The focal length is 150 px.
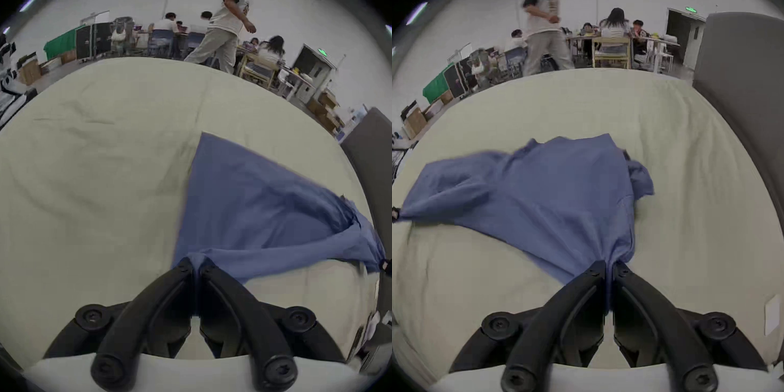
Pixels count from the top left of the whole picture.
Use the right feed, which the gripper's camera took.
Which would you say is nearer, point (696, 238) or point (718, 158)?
point (696, 238)

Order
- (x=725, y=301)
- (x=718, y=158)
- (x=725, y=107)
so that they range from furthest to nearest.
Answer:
(x=725, y=107), (x=718, y=158), (x=725, y=301)

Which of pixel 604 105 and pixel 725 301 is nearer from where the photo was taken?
pixel 725 301

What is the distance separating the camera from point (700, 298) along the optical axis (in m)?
0.135

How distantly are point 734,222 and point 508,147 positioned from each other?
498 millimetres

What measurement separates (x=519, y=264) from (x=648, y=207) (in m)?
0.203

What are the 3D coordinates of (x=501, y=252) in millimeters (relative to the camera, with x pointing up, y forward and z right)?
(-82, 197, -132)

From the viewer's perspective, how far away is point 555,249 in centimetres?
13.6

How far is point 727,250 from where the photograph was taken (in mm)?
160

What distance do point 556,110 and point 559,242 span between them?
15.43 inches

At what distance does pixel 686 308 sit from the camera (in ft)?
0.434

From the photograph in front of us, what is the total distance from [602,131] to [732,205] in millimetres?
311

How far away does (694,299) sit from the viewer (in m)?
0.137

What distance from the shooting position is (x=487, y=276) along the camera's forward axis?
17.8 cm

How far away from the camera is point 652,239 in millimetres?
188

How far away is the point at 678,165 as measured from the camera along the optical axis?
0.249 metres

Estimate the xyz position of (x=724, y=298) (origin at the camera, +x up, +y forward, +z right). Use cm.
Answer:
(-15.1, 12.3, 19.1)
